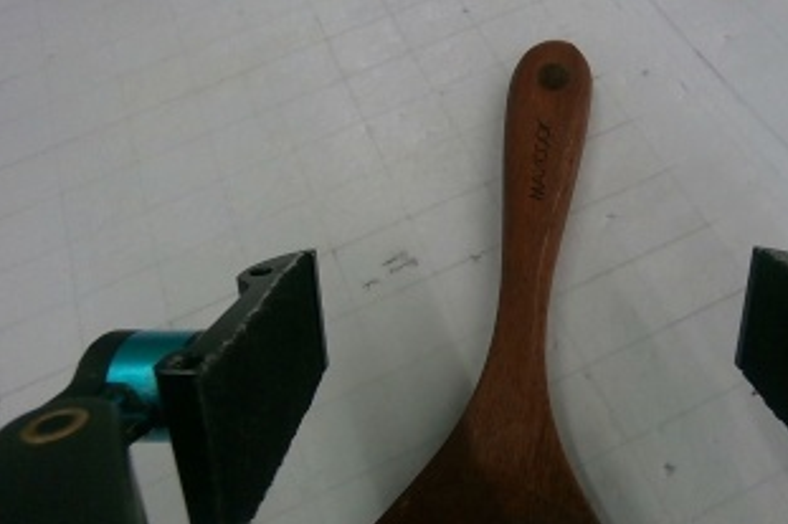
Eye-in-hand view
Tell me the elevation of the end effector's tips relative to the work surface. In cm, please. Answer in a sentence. The fingertips are 2.6 cm off the work surface.
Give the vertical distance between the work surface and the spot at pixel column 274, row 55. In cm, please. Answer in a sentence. Relative to the work surface, the height of the spot at pixel column 274, row 55 is 0.0 cm.
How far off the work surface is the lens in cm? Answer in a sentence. The camera is 13.1 cm above the work surface.
